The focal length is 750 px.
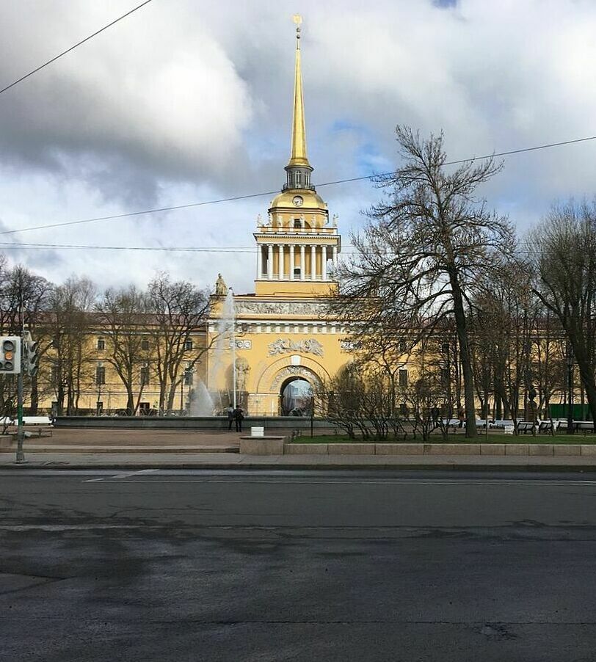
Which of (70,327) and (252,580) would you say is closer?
(252,580)

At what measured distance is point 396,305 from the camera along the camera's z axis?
90.1ft

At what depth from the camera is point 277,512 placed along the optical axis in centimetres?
1155

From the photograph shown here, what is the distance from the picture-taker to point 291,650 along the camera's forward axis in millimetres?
5270

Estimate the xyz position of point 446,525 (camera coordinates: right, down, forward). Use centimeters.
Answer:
(206, 269, 1041)

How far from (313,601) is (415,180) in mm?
23275

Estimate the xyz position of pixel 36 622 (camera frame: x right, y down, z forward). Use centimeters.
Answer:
(-206, 229, 593)

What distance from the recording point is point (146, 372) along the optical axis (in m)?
76.8

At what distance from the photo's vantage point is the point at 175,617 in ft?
19.9

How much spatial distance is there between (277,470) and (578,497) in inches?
330

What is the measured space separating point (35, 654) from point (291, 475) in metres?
13.0

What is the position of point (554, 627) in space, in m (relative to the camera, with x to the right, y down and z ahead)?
(1.97, 2.29, 5.79)

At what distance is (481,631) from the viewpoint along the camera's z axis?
5.71 m

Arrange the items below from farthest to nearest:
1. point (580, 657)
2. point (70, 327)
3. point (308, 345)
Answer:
point (308, 345) > point (70, 327) > point (580, 657)

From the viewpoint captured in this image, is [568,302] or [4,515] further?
[568,302]

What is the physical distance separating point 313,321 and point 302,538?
69.3m

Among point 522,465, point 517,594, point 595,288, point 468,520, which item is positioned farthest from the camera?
point 595,288

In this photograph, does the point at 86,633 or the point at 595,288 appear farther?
the point at 595,288

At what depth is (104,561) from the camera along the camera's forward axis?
26.7 feet

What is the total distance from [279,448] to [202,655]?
58.8 feet

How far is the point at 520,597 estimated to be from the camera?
262 inches

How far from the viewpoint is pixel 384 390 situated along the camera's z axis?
2783 centimetres

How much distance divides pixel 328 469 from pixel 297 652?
14945 mm
